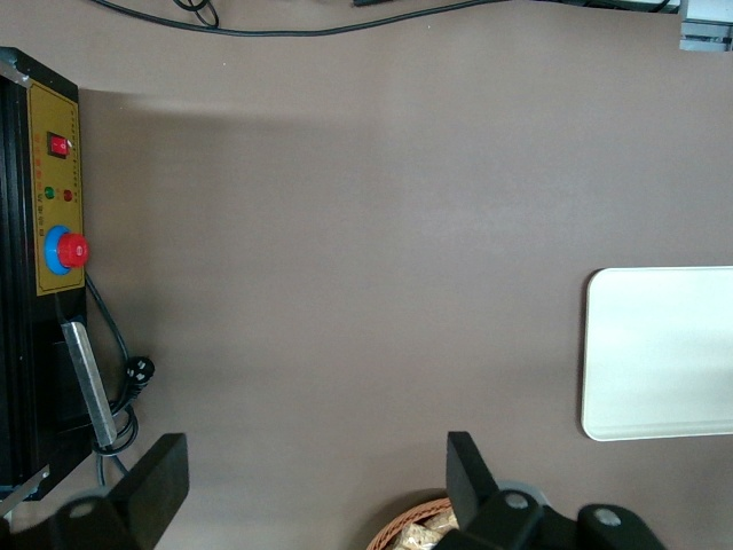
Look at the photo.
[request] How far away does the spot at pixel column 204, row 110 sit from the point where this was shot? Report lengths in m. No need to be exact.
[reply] 0.56 m from the camera.
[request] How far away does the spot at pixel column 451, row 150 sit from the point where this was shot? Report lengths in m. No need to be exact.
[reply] 0.59 m from the camera.
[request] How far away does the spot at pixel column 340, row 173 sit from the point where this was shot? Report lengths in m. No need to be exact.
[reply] 0.58 m from the camera.
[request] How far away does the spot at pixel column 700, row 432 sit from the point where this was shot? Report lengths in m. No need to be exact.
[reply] 0.68 m from the camera.
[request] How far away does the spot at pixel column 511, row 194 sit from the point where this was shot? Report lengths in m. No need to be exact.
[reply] 0.61 m from the camera.
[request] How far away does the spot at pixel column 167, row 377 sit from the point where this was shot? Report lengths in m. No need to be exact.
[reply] 0.59 m from the camera.
